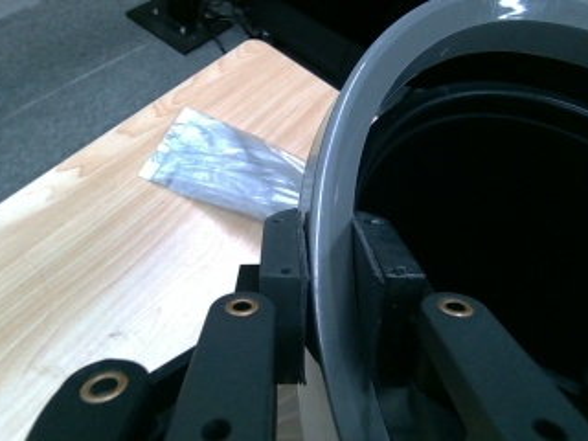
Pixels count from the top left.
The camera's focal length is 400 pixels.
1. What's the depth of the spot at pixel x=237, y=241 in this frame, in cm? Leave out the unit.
42.2
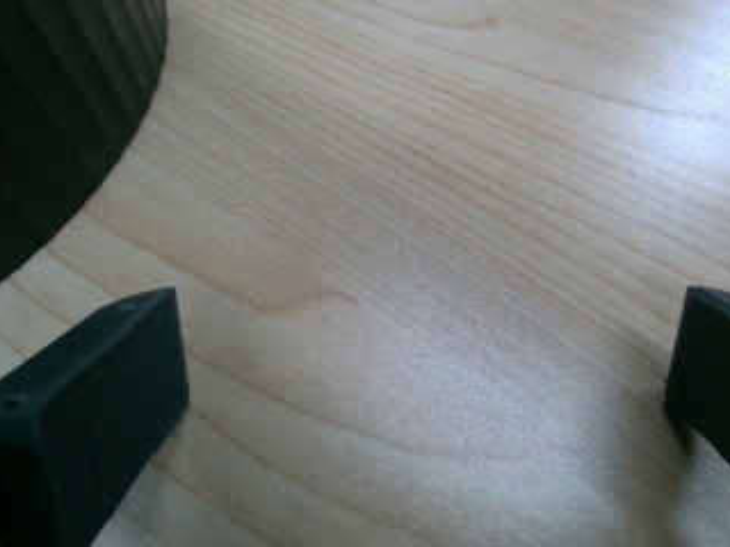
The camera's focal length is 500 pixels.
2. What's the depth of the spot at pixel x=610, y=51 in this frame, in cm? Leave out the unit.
13.5
